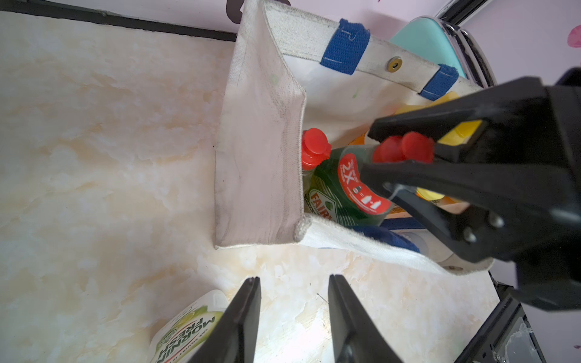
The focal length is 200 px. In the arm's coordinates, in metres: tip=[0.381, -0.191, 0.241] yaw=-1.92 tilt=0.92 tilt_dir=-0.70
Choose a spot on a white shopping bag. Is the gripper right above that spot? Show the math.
White shopping bag: pixel (287, 95)
Spot straight below the gripper: (225, 269)
Error right in the picture ~ -0.007 m (measured parallel to the ground, though from here the point appears right of the landing spot)
Error up in the picture ~ 0.098 m
Picture right, in the arm's axes = (cos(yaw), sin(yaw)) = (cos(-1.92), sin(-1.92)) = (-0.342, -0.940)
Picture up, in the arm's axes = (-sin(yaw), cos(yaw)) = (0.940, -0.342)
Move = error right * picture right + error up * picture up = -0.007 * (-0.342, -0.940) + 0.098 * (0.940, -0.342) = (0.095, -0.027) m
New position = tip + move = (0.381, -0.191) + (0.095, -0.027) = (0.476, -0.218) m
Length of the move = sqrt(0.095**2 + (-0.027)**2) = 0.099 m
Lined up (within 0.02 m)? 0.099 >= 0.02, so no
